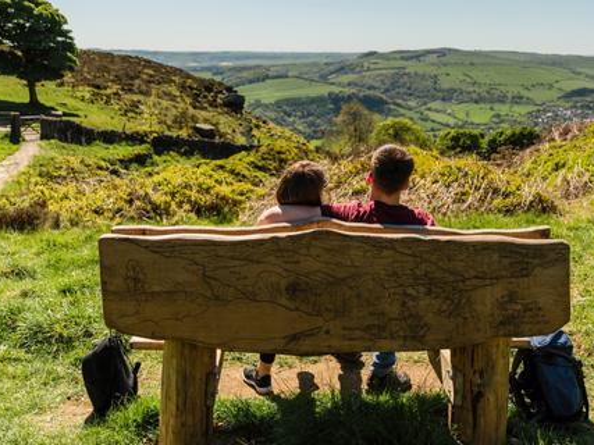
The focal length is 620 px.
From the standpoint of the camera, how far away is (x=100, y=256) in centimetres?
316

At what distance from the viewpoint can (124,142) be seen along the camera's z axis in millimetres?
33203

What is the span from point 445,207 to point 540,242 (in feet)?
24.0

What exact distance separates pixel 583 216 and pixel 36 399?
8426 mm

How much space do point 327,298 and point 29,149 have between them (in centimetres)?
2630

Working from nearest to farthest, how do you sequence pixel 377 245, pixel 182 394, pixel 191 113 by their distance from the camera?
pixel 377 245 < pixel 182 394 < pixel 191 113

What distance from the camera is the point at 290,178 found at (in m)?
4.16

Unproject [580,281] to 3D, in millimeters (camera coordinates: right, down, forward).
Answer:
(3346, 698, 7044)

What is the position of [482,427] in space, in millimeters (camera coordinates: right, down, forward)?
(1116, 1239, 3644)

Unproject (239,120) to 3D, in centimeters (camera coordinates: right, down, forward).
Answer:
(-497, -899, 5462)

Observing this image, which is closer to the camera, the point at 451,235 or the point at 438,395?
the point at 451,235

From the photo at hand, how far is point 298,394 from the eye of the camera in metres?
4.57

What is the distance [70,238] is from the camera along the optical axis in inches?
349

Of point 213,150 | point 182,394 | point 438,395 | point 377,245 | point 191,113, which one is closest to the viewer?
point 377,245

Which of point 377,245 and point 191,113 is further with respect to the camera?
point 191,113

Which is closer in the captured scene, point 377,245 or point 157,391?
point 377,245

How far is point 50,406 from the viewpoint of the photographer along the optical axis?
4.79 m

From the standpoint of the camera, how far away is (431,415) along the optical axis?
13.5 feet

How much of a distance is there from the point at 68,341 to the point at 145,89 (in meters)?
51.2

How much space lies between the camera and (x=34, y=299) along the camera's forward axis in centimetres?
665

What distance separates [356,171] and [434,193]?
6.11 ft

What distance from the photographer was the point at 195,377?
3663 mm

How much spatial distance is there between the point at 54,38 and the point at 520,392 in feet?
135
